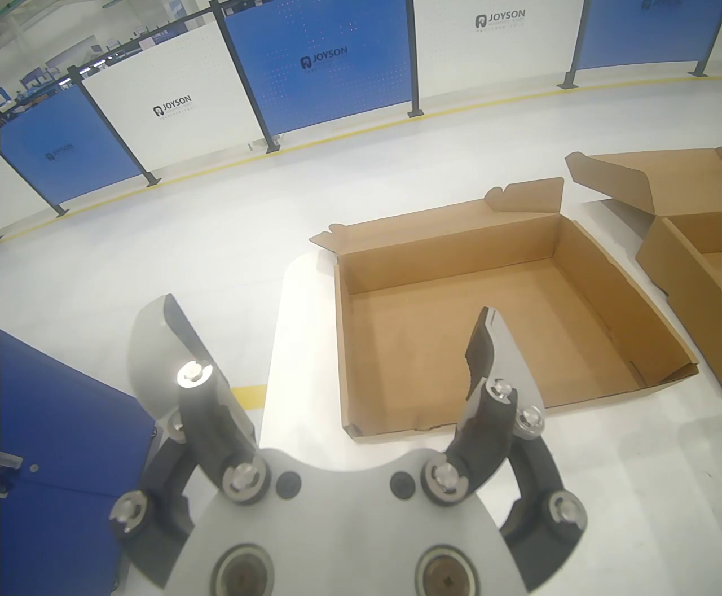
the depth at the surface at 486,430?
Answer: Looks like 0.07 meters.
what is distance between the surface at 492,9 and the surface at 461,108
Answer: I get 0.79 meters.
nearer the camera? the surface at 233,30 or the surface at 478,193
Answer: That's the surface at 478,193.
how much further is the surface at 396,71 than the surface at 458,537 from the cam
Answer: I'd say 2.36 meters.
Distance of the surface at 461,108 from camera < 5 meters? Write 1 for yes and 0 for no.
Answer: 1
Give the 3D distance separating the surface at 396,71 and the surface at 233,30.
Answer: Estimated: 1.46 meters.
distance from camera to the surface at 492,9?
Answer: 2.02 meters from the camera.
